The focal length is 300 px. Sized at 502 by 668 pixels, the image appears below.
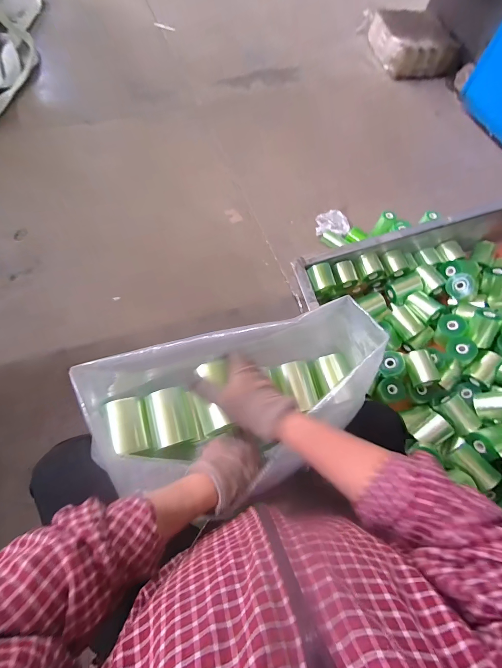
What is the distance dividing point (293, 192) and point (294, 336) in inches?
33.54

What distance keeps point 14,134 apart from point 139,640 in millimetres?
1746

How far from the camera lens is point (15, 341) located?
963 millimetres

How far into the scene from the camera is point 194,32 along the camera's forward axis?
67.93 inches

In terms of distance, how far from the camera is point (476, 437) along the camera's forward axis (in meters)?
0.675

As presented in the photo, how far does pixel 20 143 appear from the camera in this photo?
4.136ft

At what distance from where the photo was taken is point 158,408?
0.467 metres

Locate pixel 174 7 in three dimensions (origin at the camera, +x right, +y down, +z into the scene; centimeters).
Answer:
(-43.0, -184.9, 169.1)

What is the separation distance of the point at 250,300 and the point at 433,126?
1.231 m

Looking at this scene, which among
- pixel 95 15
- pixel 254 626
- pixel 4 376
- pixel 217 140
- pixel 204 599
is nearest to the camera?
pixel 254 626

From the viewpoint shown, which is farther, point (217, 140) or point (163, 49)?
point (163, 49)

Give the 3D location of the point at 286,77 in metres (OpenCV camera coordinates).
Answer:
(0.168, -1.217, 1.417)

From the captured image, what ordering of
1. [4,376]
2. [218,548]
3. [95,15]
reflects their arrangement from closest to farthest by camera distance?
[218,548]
[4,376]
[95,15]

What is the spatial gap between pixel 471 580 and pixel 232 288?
0.881 meters

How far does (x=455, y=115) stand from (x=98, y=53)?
186.9 cm

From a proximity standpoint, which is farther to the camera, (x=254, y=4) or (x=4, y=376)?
(x=254, y=4)

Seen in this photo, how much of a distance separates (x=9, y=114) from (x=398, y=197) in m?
1.680

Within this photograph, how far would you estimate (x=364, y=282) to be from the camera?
2.832ft

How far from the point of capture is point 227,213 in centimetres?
109.9

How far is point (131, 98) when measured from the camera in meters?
1.378

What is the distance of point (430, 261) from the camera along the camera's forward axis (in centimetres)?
90.8

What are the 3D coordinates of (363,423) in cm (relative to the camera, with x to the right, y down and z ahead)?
(17.8, 14.1, 47.2)

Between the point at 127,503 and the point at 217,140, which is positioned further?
the point at 217,140
